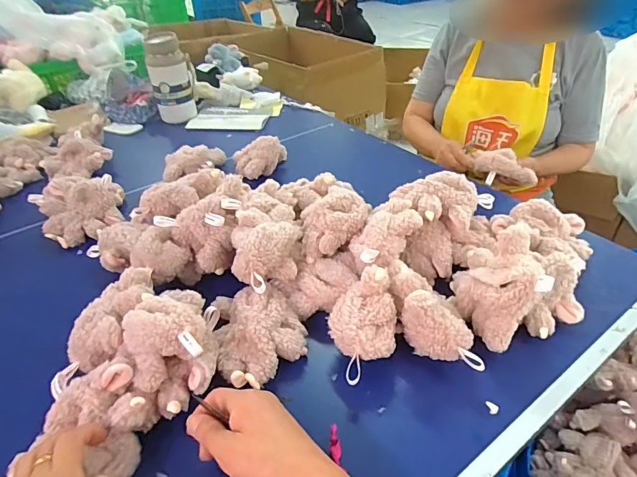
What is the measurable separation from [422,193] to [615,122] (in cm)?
104.9

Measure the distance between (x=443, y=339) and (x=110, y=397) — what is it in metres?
0.346

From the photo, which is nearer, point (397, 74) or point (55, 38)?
point (55, 38)

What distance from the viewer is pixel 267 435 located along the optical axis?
335 mm

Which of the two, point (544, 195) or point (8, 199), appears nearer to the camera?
point (8, 199)

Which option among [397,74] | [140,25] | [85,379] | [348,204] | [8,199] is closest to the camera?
[85,379]

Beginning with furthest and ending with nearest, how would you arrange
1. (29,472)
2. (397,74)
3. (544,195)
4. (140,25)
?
(397,74) > (140,25) > (544,195) > (29,472)

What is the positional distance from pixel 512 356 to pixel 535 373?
0.028m

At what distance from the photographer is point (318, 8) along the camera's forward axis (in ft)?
7.624

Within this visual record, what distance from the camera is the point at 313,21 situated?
2359mm

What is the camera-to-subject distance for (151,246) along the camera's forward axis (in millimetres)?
560

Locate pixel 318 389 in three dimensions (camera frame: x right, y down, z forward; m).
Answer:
(0.000, 0.167, 0.462)

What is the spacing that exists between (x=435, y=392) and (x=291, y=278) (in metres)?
0.215

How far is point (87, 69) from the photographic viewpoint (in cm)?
129.5

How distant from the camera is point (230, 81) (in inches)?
48.93

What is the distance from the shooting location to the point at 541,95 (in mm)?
889

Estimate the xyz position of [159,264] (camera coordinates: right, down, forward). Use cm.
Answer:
(-21.3, 3.5, 56.3)

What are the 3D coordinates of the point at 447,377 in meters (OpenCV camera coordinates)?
(0.144, 0.155, 0.465)

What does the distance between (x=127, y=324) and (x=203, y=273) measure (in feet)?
0.563

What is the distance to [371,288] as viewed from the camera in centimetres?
46.6

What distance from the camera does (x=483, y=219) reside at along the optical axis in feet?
2.025

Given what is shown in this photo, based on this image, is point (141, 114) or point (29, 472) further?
point (141, 114)

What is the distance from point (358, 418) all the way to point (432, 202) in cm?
29.1
